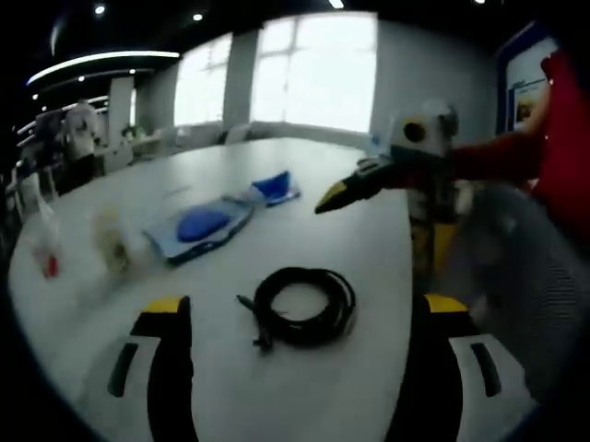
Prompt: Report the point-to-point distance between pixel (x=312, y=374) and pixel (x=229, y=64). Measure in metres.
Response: Approx. 3.71m

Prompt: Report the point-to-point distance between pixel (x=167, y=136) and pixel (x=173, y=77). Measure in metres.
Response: Approx. 2.64m

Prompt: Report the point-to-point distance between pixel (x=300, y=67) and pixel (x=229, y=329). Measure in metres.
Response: Approx. 2.81m

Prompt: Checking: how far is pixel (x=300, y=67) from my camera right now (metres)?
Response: Approx. 2.05m

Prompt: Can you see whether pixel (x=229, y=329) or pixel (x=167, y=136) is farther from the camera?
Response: Pixel (x=167, y=136)

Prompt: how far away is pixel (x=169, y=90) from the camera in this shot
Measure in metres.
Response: Approx. 3.11m

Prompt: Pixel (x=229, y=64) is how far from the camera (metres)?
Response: Approx. 2.38m

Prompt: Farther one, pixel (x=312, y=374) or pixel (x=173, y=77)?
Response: Pixel (x=173, y=77)

